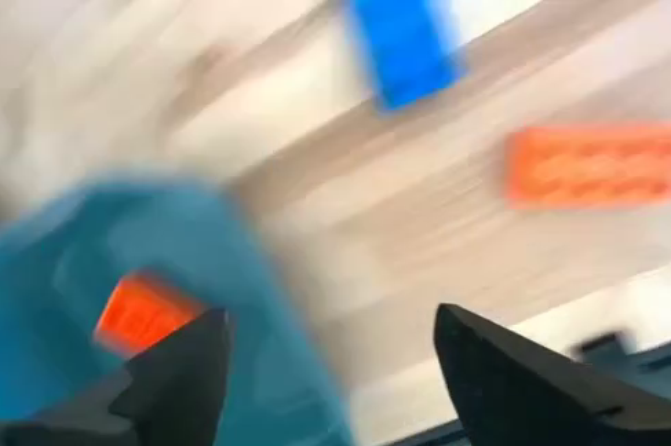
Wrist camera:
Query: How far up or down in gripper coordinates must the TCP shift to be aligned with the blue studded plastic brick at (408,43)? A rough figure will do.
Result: It's 8 cm up in the gripper's frame.
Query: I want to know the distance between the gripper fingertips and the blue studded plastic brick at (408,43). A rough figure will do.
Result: Close to 16 cm.
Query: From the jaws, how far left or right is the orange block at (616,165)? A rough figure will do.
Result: Close to 14 cm to the right.
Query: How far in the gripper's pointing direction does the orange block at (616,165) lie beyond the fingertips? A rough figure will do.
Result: Looks like 11 cm.
